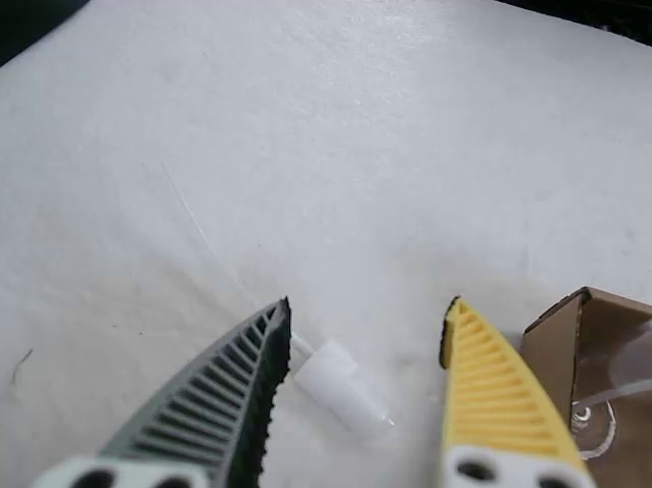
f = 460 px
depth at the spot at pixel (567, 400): 15.6 centimeters.
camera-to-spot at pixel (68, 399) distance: 19.3 centimeters.
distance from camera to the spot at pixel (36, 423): 18.8 centimeters.
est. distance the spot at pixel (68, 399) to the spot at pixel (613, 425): 23.2 centimeters.
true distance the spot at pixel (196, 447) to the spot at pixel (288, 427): 11.0 centimeters.
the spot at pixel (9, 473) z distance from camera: 17.3 centimeters.
